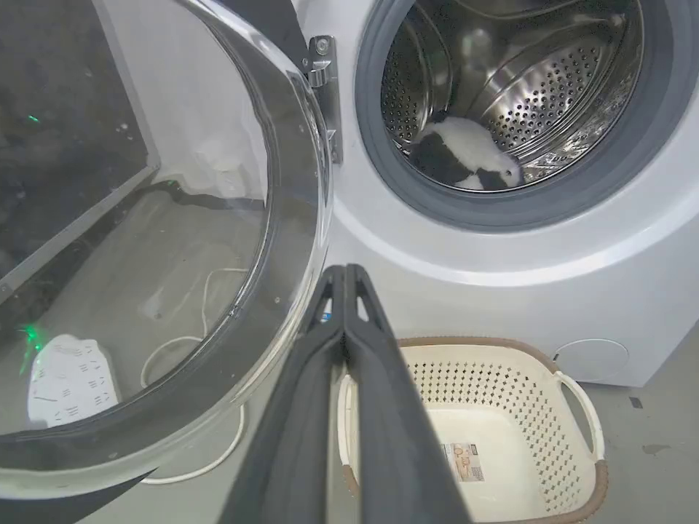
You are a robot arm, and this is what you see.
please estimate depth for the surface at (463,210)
46 centimeters
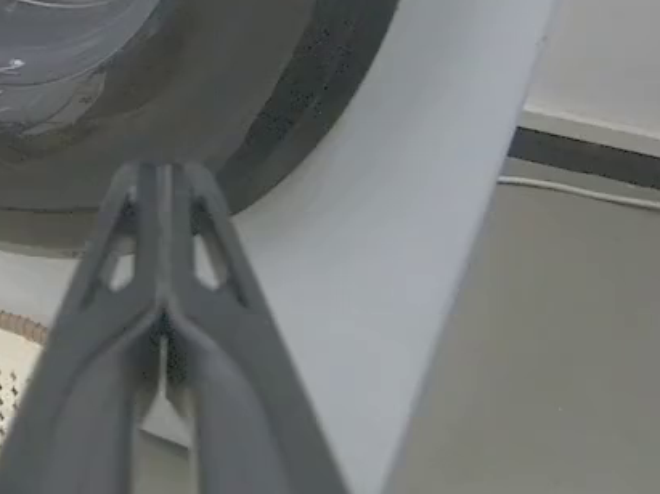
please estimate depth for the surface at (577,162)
100 centimeters
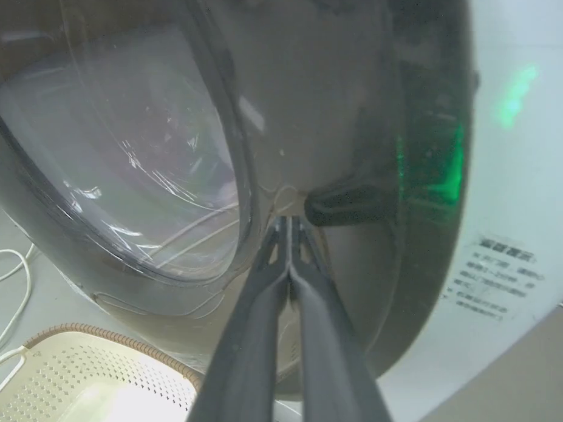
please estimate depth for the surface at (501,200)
11 centimeters
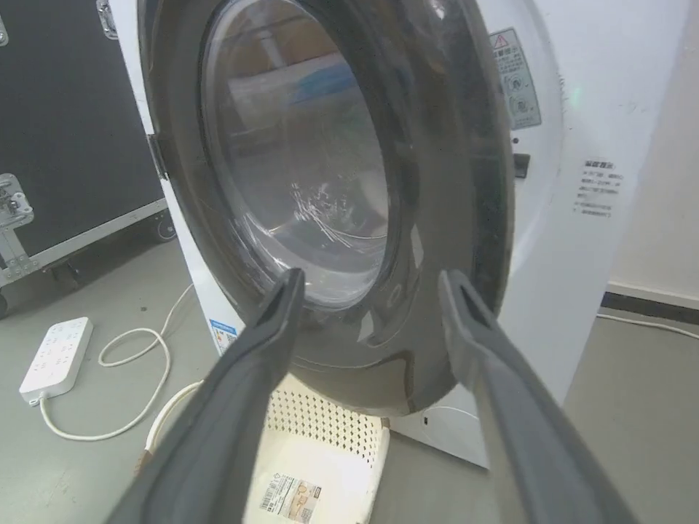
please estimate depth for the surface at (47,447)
65 centimeters
